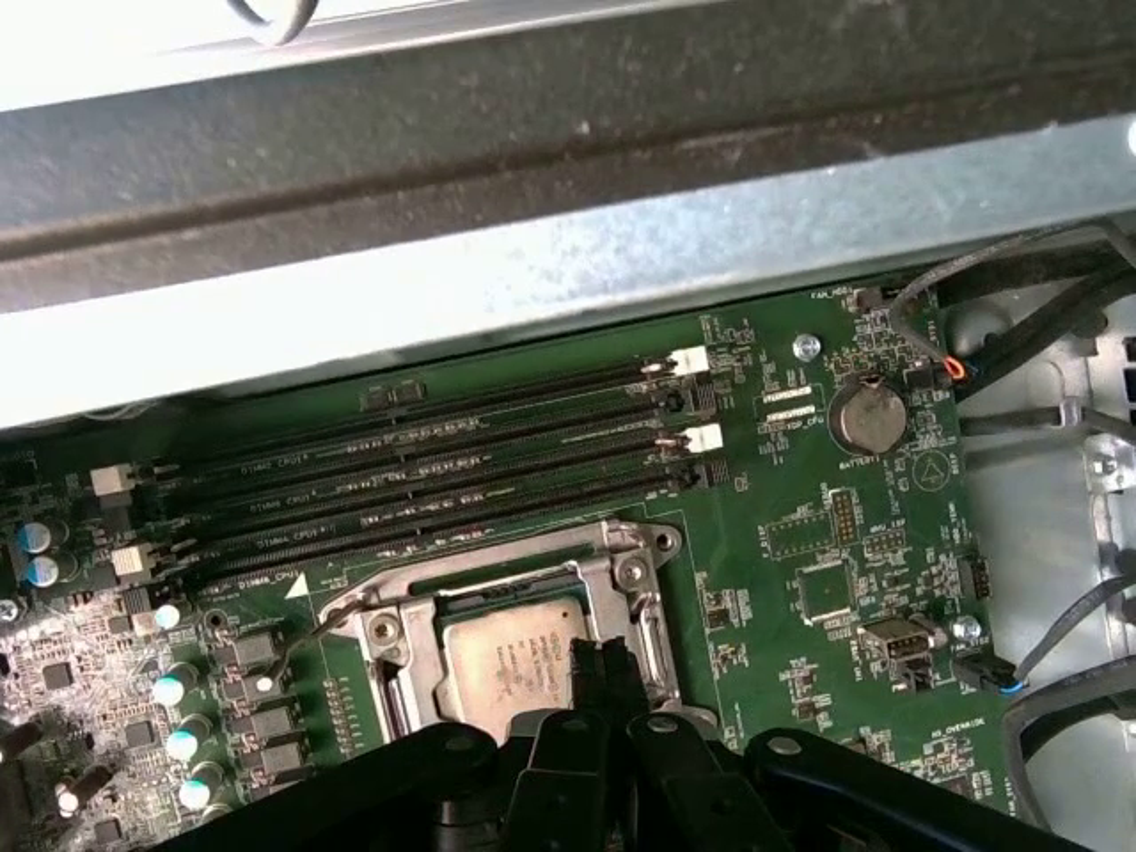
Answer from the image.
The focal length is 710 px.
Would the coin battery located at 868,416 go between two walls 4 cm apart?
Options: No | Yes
Yes
